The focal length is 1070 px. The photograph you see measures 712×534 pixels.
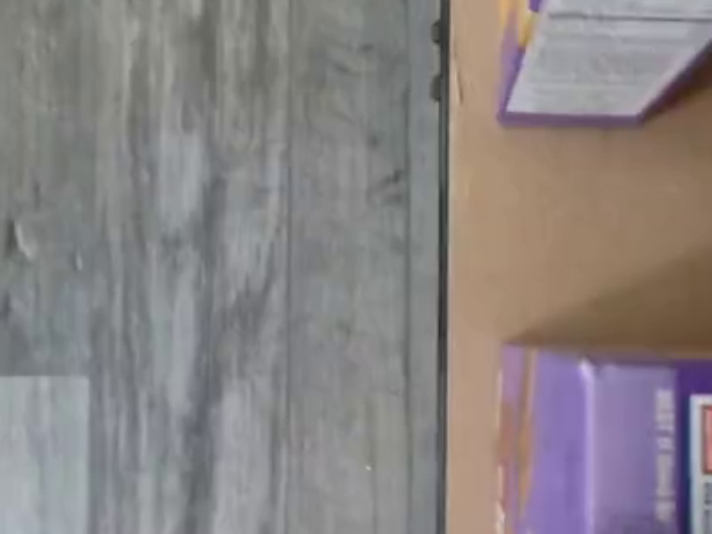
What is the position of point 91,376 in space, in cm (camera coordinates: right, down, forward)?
(-10.2, 4.2, 42.7)

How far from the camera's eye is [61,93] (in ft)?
1.43

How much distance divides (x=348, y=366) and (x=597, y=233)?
0.397ft

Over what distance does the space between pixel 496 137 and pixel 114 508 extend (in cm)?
20.6

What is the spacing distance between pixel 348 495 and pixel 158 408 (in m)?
0.08

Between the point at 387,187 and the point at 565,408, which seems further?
the point at 387,187

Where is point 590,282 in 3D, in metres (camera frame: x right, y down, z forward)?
(0.077, 0.005, 0.348)

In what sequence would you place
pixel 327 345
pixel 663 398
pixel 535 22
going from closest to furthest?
pixel 663 398 < pixel 535 22 < pixel 327 345

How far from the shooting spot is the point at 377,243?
423 mm

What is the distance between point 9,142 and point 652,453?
34.6cm

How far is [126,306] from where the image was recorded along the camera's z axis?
0.43 meters

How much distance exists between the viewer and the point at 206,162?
1.408 ft

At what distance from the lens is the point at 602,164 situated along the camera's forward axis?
34.9 centimetres

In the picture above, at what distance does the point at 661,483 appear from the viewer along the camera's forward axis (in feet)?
0.48

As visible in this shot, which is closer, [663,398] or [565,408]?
[663,398]

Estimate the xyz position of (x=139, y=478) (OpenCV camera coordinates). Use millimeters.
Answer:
(-83, 81, 424)

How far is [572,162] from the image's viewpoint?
350 mm

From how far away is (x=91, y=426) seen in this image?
426mm

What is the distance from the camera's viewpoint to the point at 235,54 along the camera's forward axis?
0.43 m

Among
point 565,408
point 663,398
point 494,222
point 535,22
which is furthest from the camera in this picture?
point 494,222

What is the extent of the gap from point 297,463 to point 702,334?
0.17 metres

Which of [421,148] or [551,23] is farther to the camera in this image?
[421,148]

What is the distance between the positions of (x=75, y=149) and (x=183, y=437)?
0.394 ft
